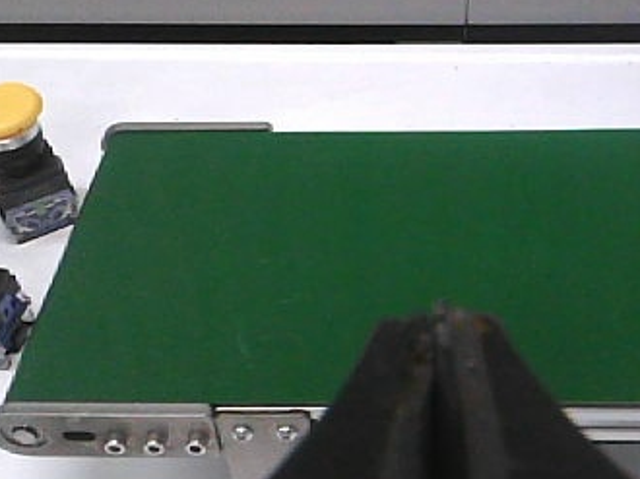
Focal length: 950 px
Question: What's the range from the camera to the point at (191, 148)? Use m. Return JSON.
Answer: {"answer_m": 0.447}

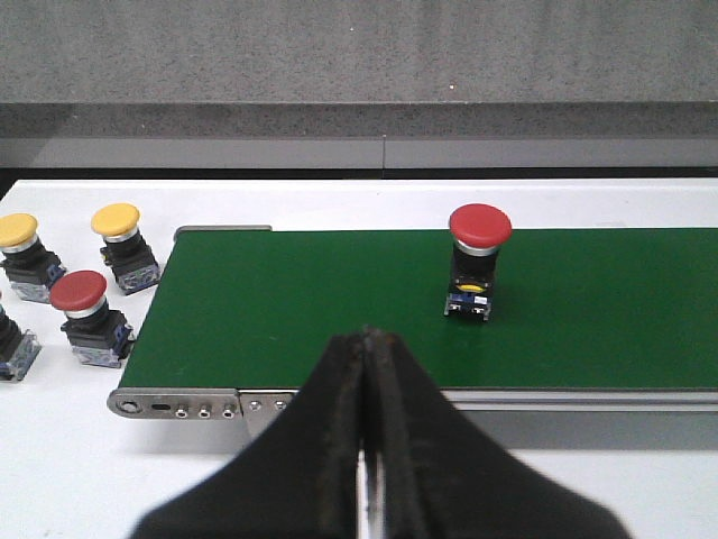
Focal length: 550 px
Question: What's the range from the camera to the point at (153, 312)? Use m. Return JSON.
Answer: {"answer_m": 0.387}

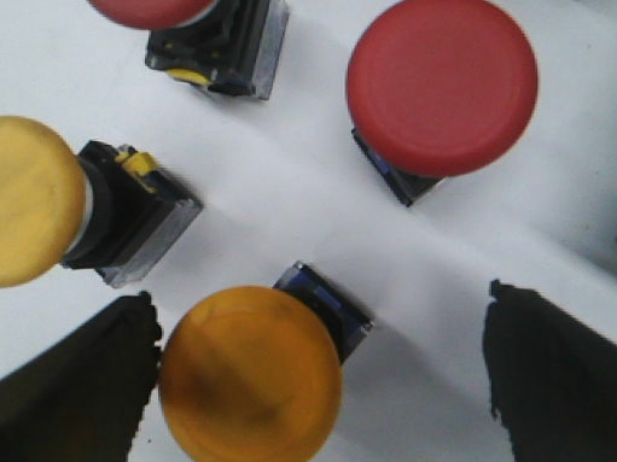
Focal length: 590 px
Question: What's the range from the camera to the point at (198, 127)? Use m. Return JSON.
Answer: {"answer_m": 0.203}

